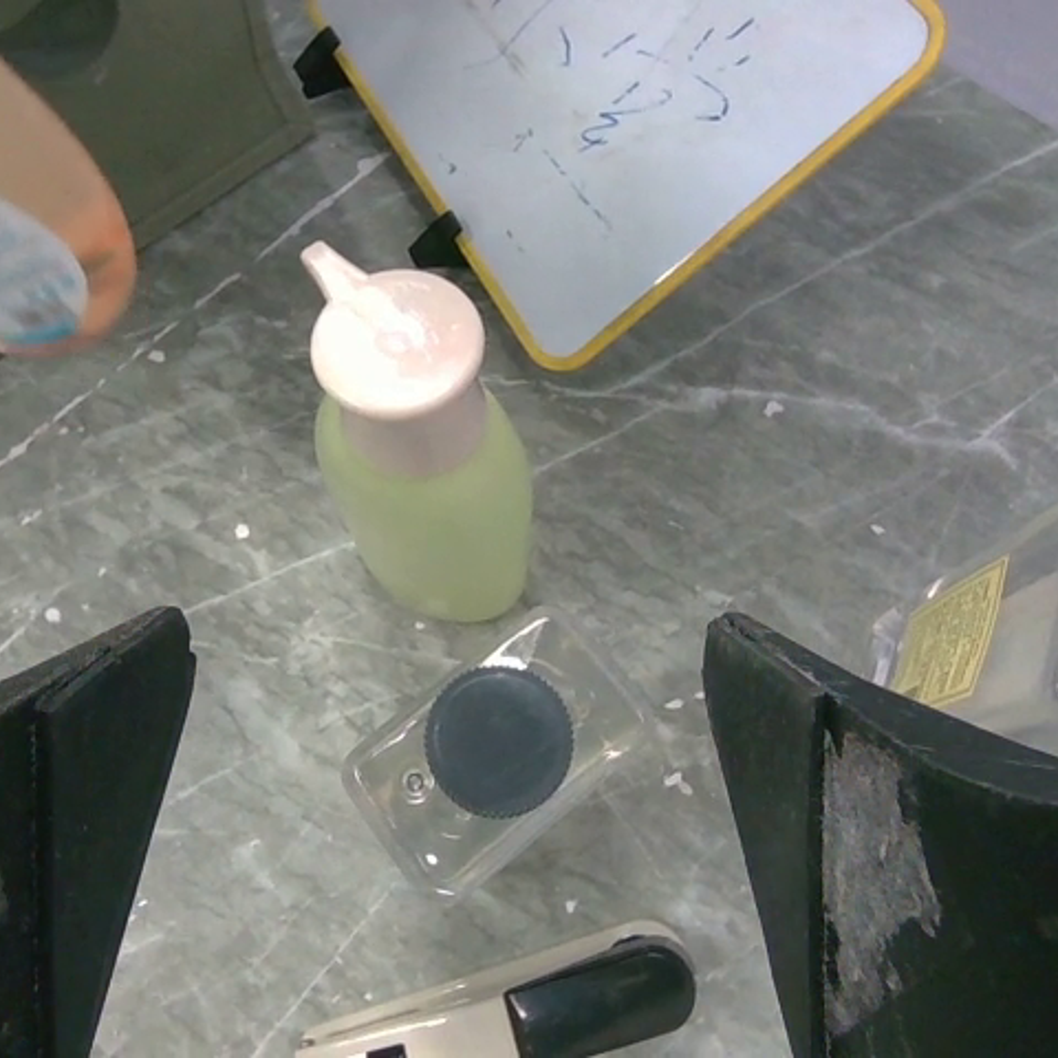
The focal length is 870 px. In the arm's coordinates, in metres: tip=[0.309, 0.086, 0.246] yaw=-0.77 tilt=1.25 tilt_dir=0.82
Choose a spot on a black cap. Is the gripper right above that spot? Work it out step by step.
Black cap: pixel (499, 739)
Where the gripper would land: (474, 686)
Gap right in the image ≈ 0.005 m
Gap up in the image ≈ -0.013 m
Image right, in the arm's axes = (cos(yaw), sin(yaw)) = (cos(-0.77), sin(-0.77)) = (0.718, -0.696)
Image up, in the arm's axes = (-sin(yaw), cos(yaw)) = (0.696, 0.718)
Move = gap right * image right + gap up * image up = 0.005 * (0.718, -0.696) + (-0.013) * (0.696, 0.718) = (-0.005, -0.013) m
Target = tip + move = (0.309, 0.086) + (-0.005, -0.013) = (0.304, 0.073) m
Distance to move = sqrt((-0.005)^2 + (-0.013)^2) = 0.014 m
Lined up (within 0.02 m)? 0.014 < 0.02, so yes
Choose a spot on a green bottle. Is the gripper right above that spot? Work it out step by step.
Green bottle: pixel (426, 472)
Where the gripper would land: (474, 686)
Gap right in the image ≈ -0.017 m
Gap up in the image ≈ 0.072 m
Image right, in the arm's axes = (cos(yaw), sin(yaw)) = (cos(-0.77), sin(-0.77)) = (0.718, -0.696)
Image up, in the arm's axes = (-sin(yaw), cos(yaw)) = (0.696, 0.718)
Move = gap right * image right + gap up * image up = -0.017 * (0.718, -0.696) + 0.072 * (0.696, 0.718) = (0.038, 0.064) m
Target = tip + move = (0.309, 0.086) + (0.038, 0.064) = (0.347, 0.150) m
Distance to move = sqrt(0.038^2 + 0.064^2) = 0.074 m
Lined up (within 0.02 m)? 0.074 >= 0.02, so no
